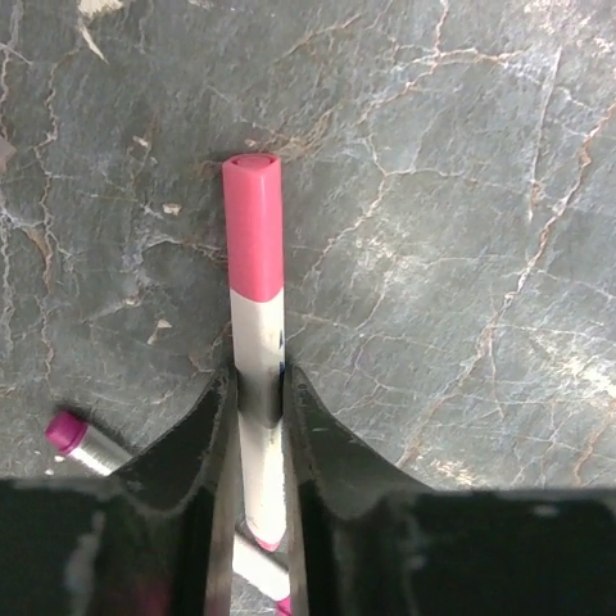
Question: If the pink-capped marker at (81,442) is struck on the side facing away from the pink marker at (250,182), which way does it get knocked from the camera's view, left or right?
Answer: right

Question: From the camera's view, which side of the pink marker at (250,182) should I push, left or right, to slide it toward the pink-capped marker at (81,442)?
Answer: right

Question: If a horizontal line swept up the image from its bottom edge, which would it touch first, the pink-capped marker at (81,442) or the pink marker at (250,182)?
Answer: the pink-capped marker

